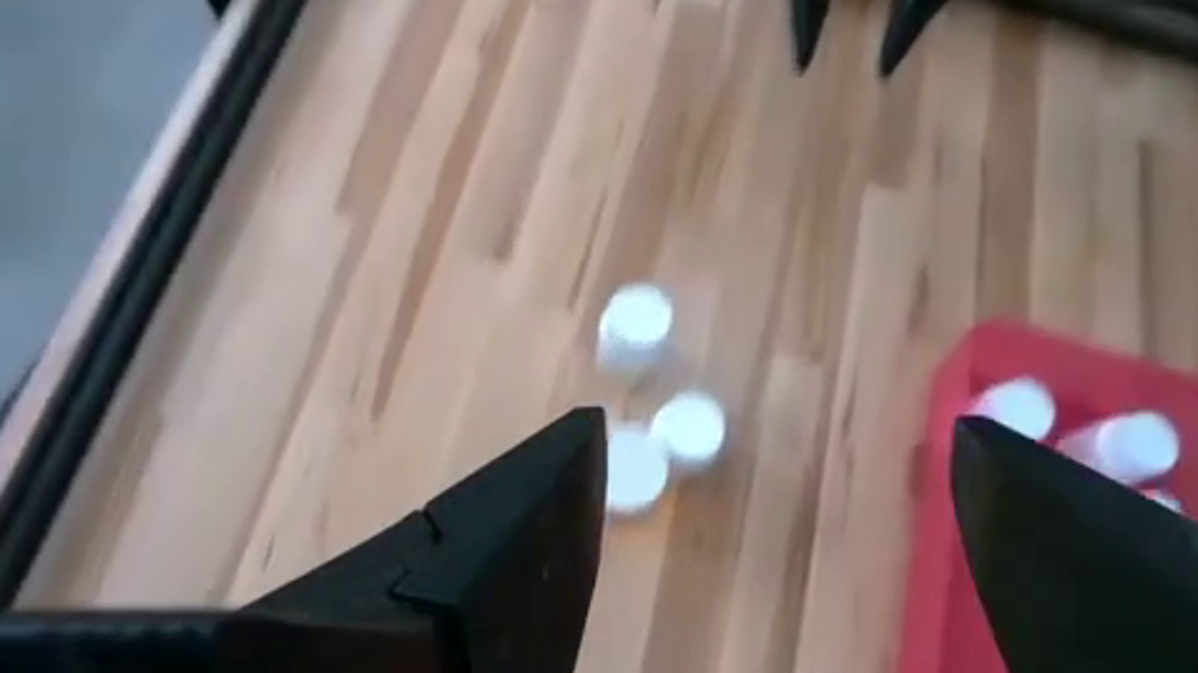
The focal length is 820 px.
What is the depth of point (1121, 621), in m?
0.071
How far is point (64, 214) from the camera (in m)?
1.244
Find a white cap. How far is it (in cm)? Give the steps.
Location: (639, 460)
Edges: (636, 425), (636, 513)
Size in the image = 513 − 425 = 88 px
Real size ≈ 4.6 cm
Depth = focal length × real size / size in the image = 820 × 4.6 / 88 = 42.9 cm
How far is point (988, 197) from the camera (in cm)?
60.9
